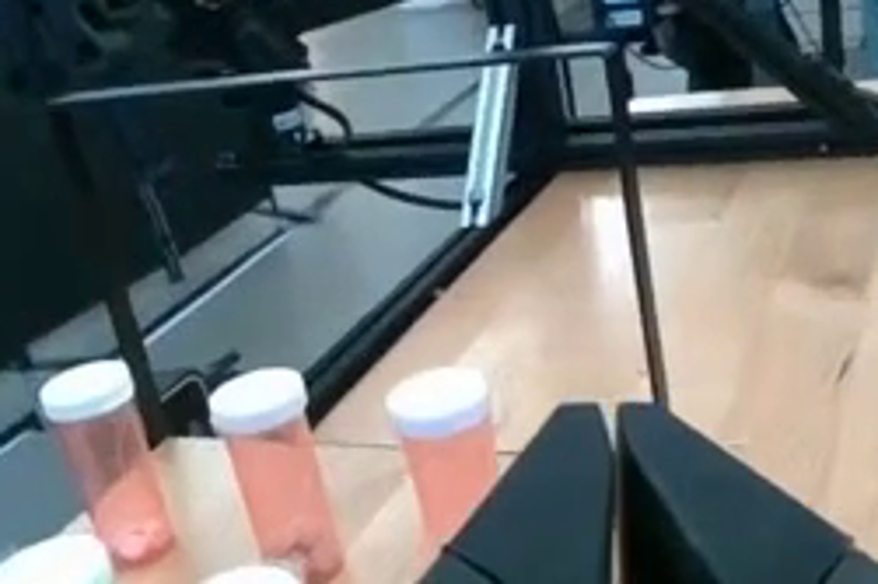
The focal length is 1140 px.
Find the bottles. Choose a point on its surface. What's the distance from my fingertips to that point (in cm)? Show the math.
Where the fingertips would meet: pixel (638, 462), depth ≈ 10.9 cm
Bottles: pixel (246, 480), depth ≈ 32.7 cm
Forward = object depth − fingertip depth = 32.7 − 10.9 = 21.8 cm
Right of the fingertips ≈ -9.2 cm
Down from the fingertips ≈ 4.3 cm
Straight-line distance = √(forward² + right² + down²) = √(21.8² + (-9.2)² + 4.3²) = 24.0 cm
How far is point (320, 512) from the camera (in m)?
0.336
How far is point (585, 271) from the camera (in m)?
0.622
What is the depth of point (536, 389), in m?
0.505
